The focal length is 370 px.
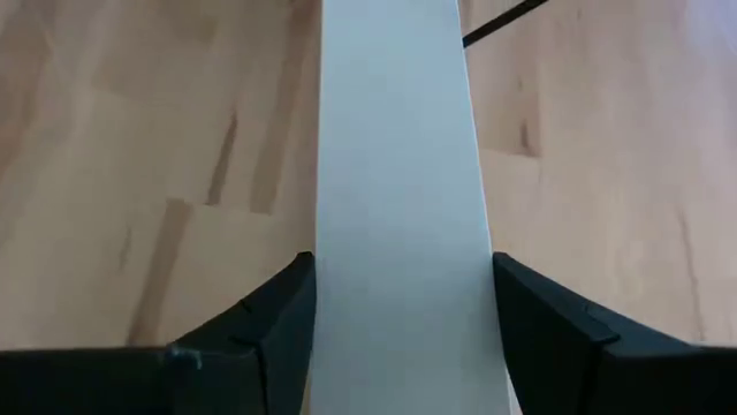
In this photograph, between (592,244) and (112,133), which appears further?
(592,244)

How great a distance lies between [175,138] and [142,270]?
0.188 ft

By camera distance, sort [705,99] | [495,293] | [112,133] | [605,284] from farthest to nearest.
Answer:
[705,99], [605,284], [112,133], [495,293]

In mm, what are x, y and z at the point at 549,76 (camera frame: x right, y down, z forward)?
(106, -78, 219)

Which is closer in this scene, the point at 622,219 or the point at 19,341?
the point at 19,341

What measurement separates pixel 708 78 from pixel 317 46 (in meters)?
0.26

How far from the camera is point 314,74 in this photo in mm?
185

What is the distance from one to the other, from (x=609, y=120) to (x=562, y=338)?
0.662 feet

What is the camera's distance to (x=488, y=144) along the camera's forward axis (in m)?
0.20

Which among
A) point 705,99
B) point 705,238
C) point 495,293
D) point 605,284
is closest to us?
point 495,293

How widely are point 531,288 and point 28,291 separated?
0.17 m

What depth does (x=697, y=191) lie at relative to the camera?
0.22 metres

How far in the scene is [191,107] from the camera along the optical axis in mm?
167

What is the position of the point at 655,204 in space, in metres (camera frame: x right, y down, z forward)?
(0.164, -0.003, 0.212)

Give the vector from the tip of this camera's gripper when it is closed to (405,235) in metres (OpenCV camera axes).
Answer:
(0.000, -0.011, -0.001)

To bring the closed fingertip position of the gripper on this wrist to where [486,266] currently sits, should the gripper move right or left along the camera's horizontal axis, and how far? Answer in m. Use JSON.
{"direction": "right", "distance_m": 0.021}

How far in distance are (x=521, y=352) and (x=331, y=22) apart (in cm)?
12.6

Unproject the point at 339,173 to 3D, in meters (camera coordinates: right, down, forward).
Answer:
(-0.009, -0.011, 0.116)

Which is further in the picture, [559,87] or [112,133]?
[559,87]

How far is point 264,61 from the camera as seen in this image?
0.18 metres

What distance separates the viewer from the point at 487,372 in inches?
3.73

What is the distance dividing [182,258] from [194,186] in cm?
3.1

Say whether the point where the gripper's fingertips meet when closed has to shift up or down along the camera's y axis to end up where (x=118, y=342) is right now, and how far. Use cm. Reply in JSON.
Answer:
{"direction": "down", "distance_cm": 3.1}

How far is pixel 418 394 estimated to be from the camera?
0.09 m

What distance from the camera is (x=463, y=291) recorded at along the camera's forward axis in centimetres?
10.2

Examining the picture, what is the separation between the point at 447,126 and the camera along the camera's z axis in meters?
0.12

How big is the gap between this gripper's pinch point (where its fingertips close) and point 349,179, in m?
0.03
